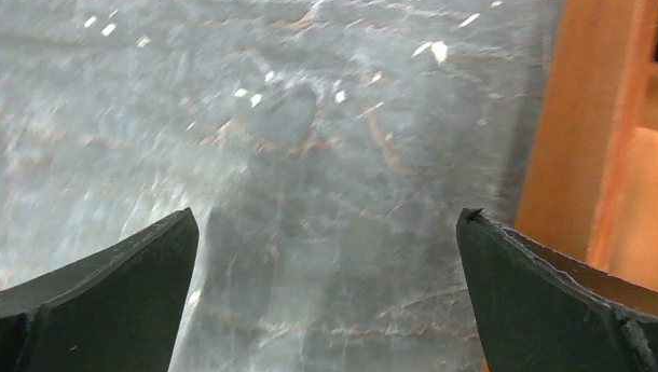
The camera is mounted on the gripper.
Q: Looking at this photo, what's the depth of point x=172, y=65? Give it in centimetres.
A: ~17.1 cm
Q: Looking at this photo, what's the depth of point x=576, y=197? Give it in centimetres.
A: ~13.9 cm
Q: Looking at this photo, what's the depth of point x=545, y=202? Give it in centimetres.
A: ~15.6 cm
